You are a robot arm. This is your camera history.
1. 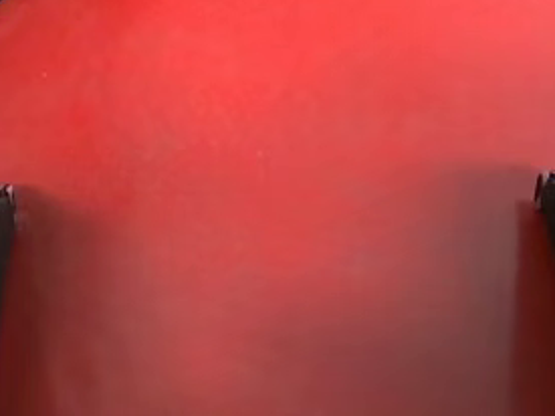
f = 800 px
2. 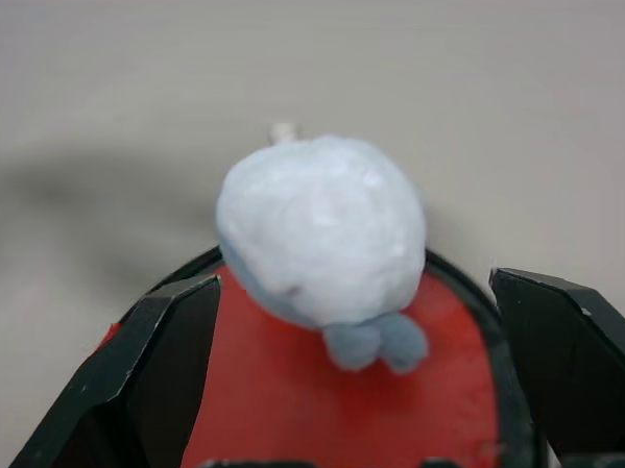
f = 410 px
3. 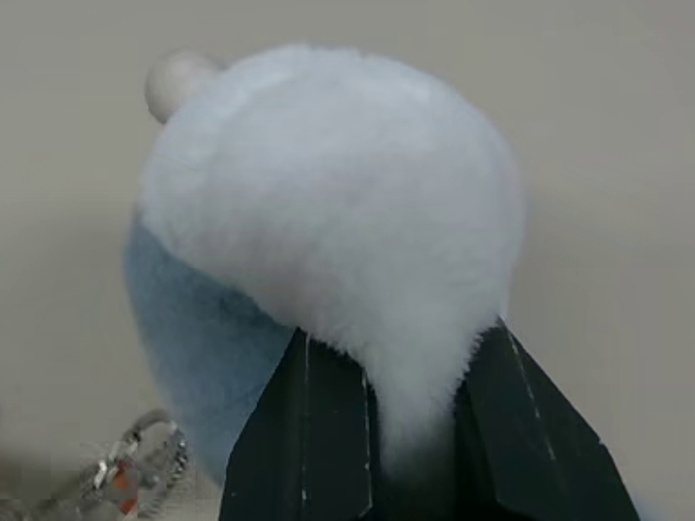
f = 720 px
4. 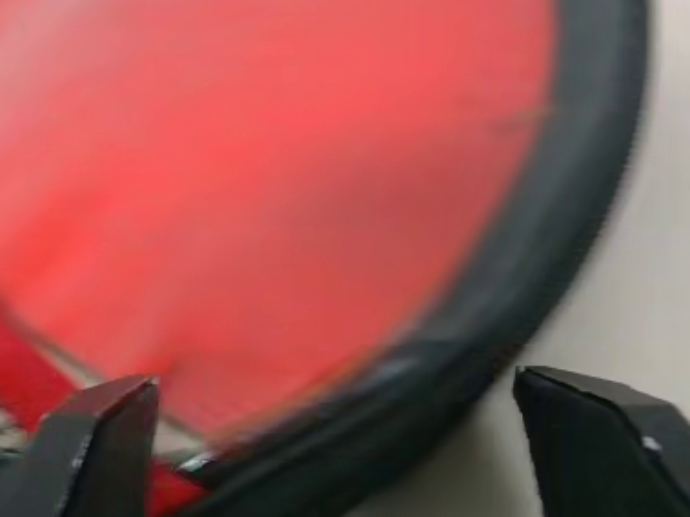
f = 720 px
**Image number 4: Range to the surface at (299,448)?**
It's about 9.3 centimeters away.

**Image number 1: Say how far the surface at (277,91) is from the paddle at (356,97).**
I get 1.1 centimeters.

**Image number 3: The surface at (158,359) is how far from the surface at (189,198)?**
3.2 centimeters or so.

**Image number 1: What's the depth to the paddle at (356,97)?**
11.3 centimeters from the camera.

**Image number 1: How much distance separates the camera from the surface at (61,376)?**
Maybe 9.5 centimeters.

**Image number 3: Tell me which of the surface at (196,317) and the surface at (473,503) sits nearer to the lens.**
The surface at (473,503) is closer.

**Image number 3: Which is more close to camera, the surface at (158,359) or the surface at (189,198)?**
It looks like the surface at (189,198) is nearer.

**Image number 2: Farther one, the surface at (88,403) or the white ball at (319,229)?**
That would be the white ball at (319,229).

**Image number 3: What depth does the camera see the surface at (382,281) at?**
Estimated at 6.9 centimeters.

